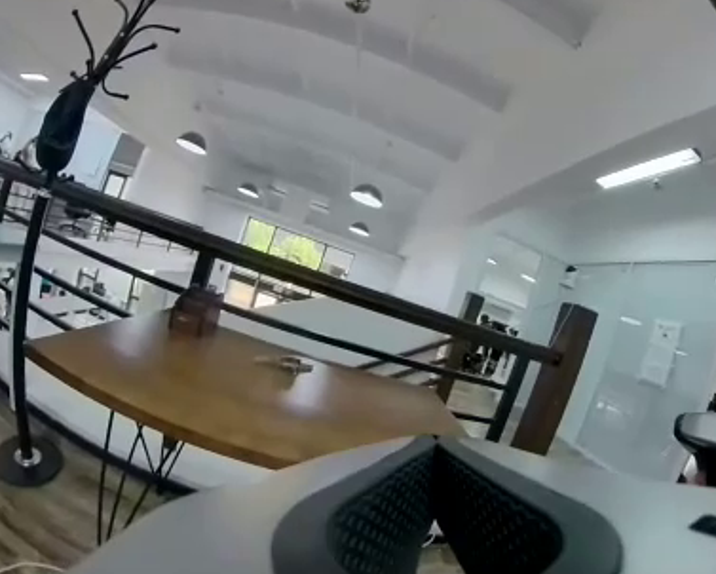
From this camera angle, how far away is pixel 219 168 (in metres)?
6.94

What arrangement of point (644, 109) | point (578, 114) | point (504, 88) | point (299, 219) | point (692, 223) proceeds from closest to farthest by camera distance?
1. point (644, 109)
2. point (578, 114)
3. point (692, 223)
4. point (504, 88)
5. point (299, 219)

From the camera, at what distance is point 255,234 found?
23.094 ft

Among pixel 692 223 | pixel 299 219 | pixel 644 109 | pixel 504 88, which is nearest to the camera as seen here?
pixel 644 109

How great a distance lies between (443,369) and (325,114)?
488.6 centimetres

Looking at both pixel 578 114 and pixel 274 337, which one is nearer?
pixel 578 114

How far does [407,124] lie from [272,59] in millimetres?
2284

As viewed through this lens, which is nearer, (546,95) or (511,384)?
(511,384)

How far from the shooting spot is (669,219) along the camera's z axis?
1.99 metres

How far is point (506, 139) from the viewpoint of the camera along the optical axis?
263.9cm

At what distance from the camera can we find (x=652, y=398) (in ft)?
5.98

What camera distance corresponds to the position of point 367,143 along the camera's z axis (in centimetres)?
509.2

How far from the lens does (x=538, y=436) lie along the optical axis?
1210 millimetres

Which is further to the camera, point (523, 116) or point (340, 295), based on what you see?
point (523, 116)

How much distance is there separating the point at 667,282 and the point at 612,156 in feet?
7.13

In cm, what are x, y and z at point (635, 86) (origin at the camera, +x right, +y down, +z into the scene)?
(142.2, -115.6, 92.4)

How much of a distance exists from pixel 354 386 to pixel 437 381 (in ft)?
6.93

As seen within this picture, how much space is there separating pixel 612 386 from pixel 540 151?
2.77m

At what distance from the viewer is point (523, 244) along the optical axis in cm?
371.0

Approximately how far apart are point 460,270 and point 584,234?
2055 millimetres

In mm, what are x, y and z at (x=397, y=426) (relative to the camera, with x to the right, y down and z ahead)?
(88, 350, 673)

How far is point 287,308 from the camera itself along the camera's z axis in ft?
8.87

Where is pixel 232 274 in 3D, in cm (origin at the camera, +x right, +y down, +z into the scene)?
(-349.6, -34.9, 809.6)
